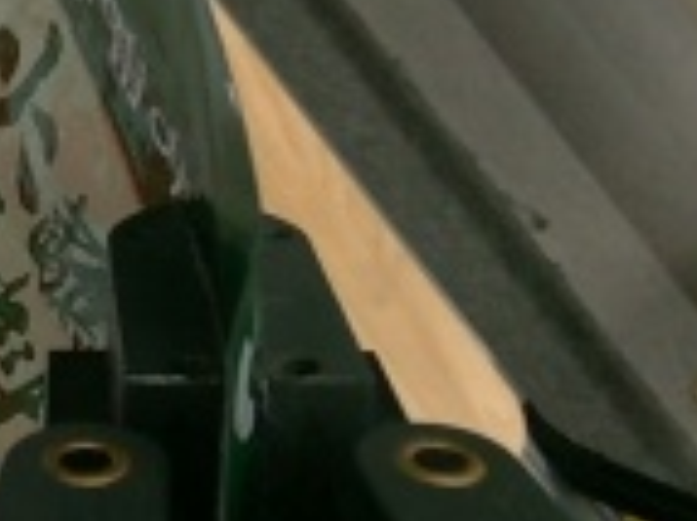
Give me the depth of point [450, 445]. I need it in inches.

3.0

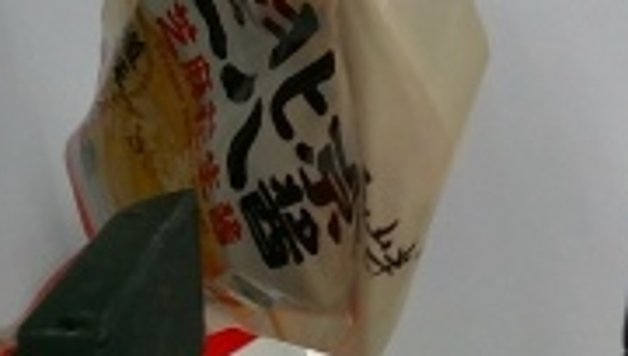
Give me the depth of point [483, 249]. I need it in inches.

12.5

